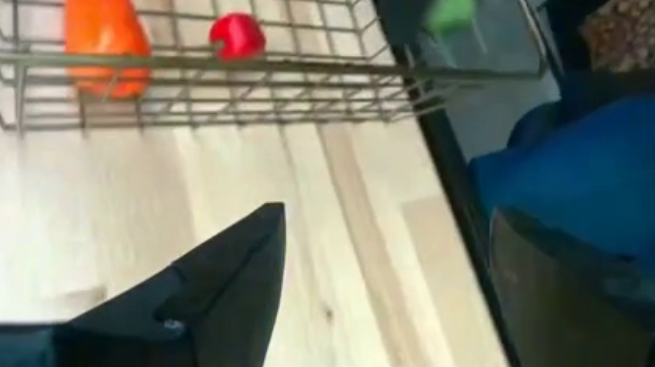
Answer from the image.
Find the gripper displacement, left-right and up-down in the camera view, that aligns it with the carrot at x=97, y=0. Measure in cm. Number only. Count left and up as positive.
(14.1, 2.9)

How much more must the gripper move forward for its fingers to be level with the carrot at x=97, y=0? Measure in cm. Number only.
17.6

